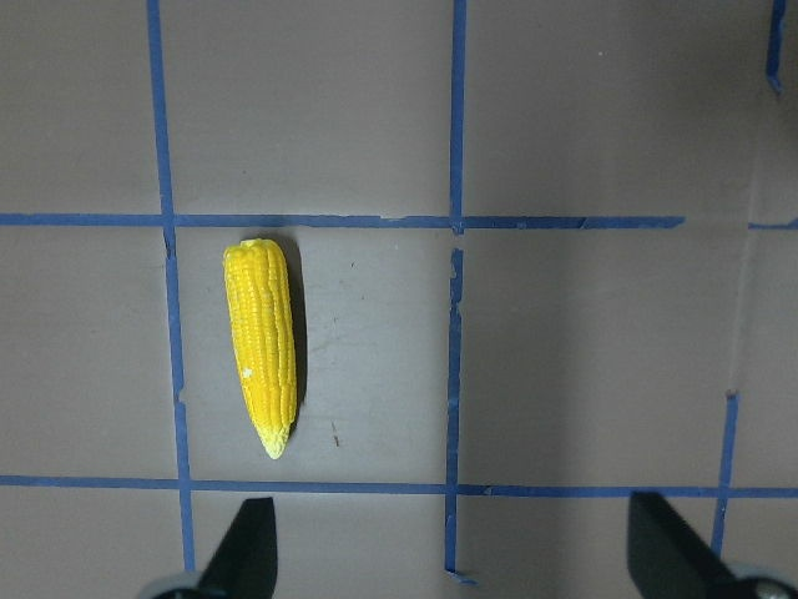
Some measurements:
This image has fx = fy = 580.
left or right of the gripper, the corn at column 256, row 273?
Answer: left
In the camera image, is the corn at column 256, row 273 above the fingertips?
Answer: yes
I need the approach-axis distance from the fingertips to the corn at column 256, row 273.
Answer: approx. 11.5 inches
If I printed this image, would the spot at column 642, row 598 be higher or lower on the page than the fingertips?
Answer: lower
